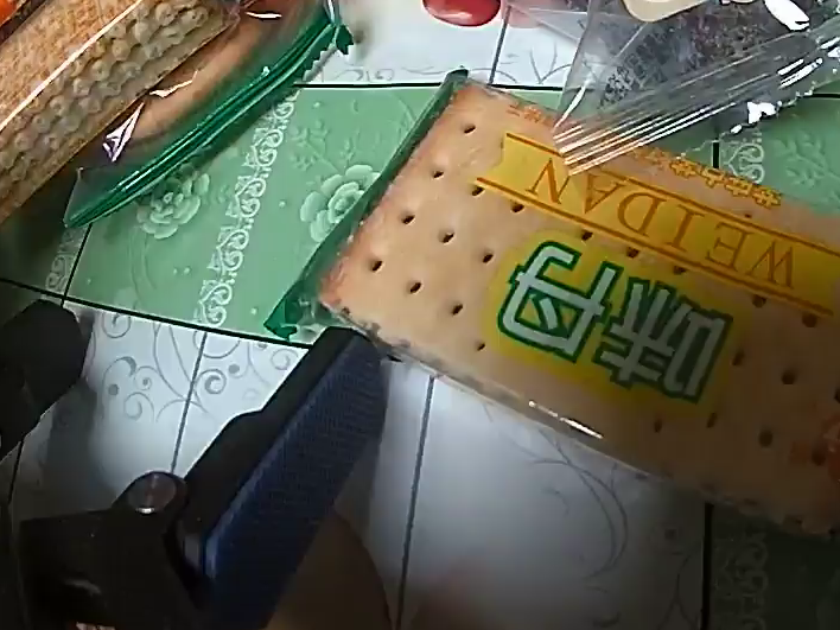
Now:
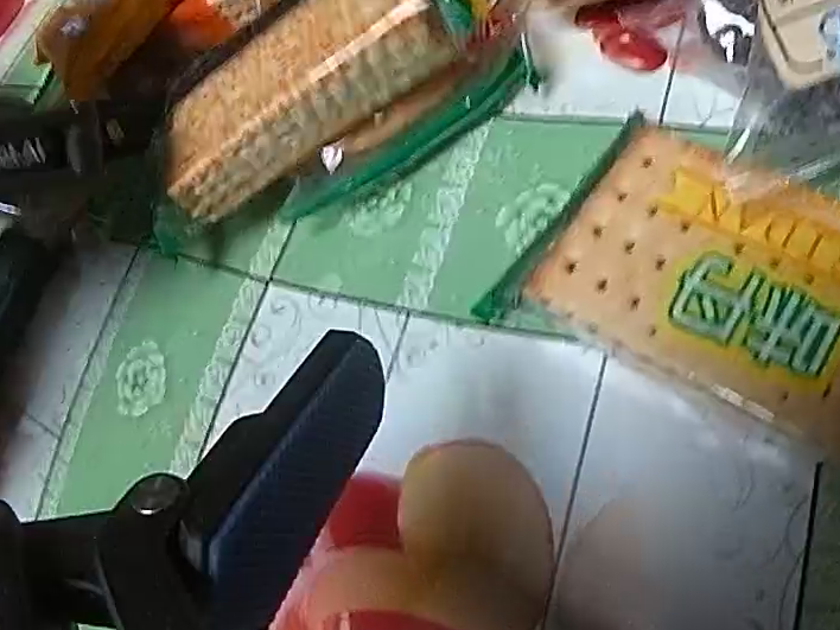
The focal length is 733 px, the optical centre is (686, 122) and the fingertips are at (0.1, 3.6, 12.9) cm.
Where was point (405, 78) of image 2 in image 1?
[179, 53]
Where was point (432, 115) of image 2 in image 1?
[227, 91]
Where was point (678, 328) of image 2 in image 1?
[511, 340]
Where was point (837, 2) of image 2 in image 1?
out of view
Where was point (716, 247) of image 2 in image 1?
[556, 234]
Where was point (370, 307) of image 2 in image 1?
[166, 327]
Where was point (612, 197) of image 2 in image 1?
[426, 175]
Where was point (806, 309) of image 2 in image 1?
[676, 309]
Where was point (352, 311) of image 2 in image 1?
[147, 332]
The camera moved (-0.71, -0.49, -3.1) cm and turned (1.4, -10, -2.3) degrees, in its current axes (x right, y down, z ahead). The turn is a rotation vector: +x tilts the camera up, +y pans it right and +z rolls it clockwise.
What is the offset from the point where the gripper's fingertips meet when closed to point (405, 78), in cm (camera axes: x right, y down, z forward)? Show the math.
Same point in image 1: (179, 53)
Lens distortion: too large to triangulate
Estimated depth ≈ 16.6 cm
Right of the camera ≈ -6.7 cm
Down from the camera ≈ -1.1 cm
Offset = (right, down, depth) - fingertips = (-6.7, -1.1, 16.6) - (0.1, 3.6, 12.9) = (-6.8, -4.7, 3.7) cm
Would the fingertips close on that exact spot? no
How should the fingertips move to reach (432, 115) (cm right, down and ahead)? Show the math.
Same point in image 1: (227, 91)
Lens distortion: too large to triangulate
Estimated depth ≈ 17.4 cm
Right of the camera ≈ -6.3 cm
Down from the camera ≈ -0.2 cm
Offset = (right, down, depth) - fingertips = (-6.3, -0.2, 17.4) - (0.1, 3.6, 12.9) = (-6.4, -3.8, 4.5) cm
Would the fingertips close on that exact spot? no
